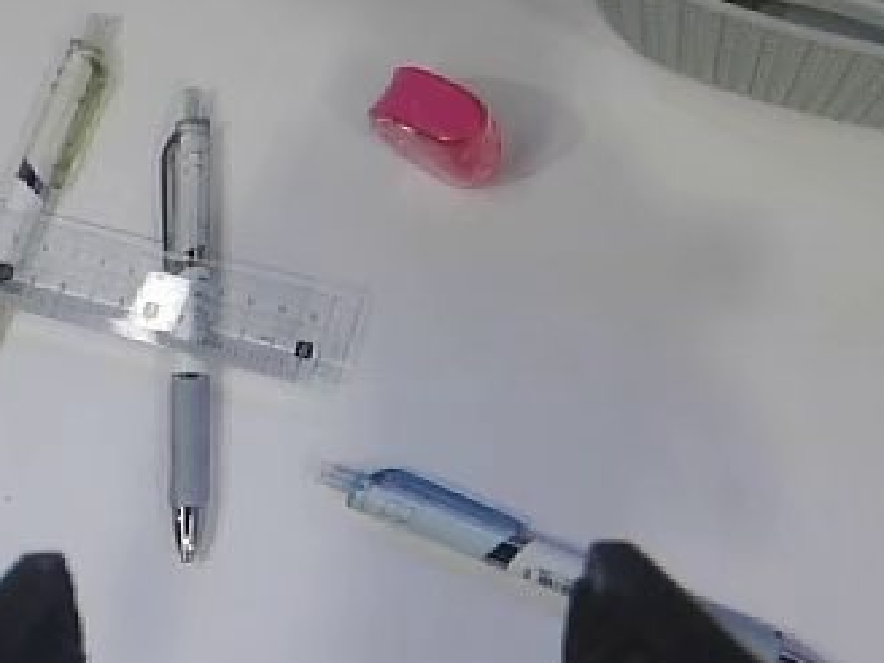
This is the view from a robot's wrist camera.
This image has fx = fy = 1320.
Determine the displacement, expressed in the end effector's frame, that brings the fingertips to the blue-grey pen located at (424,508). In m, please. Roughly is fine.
right by 0.04, then down by 0.13, then forward by 0.22
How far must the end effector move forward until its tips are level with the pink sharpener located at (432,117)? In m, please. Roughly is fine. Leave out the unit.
0.27
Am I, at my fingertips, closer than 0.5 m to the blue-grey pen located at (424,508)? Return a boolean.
True
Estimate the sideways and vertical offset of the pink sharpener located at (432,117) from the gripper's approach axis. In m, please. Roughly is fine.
right by 0.04, then down by 0.03
